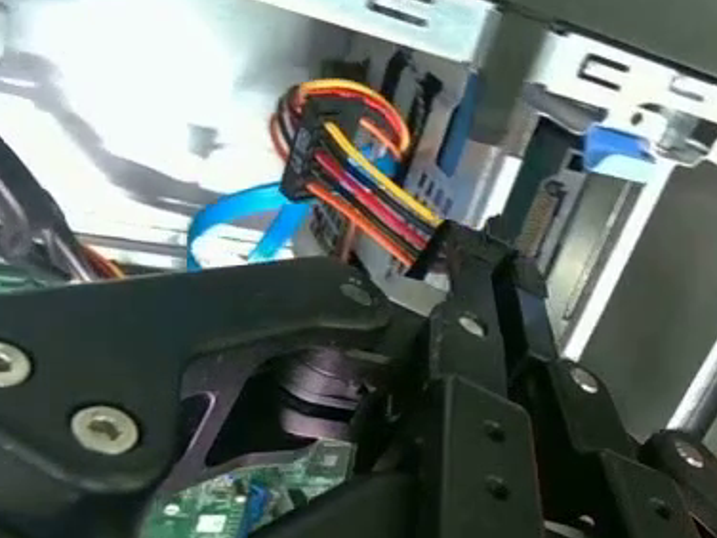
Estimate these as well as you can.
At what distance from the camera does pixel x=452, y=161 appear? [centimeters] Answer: Approx. 21.3cm
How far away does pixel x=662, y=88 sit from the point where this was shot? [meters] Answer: Approx. 0.160m
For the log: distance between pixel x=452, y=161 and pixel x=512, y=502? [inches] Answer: Approx. 5.7in
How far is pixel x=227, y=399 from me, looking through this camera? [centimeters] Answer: Approx. 9.9cm
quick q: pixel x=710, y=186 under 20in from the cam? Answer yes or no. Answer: Yes
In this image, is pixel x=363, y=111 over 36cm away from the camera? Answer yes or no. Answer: No
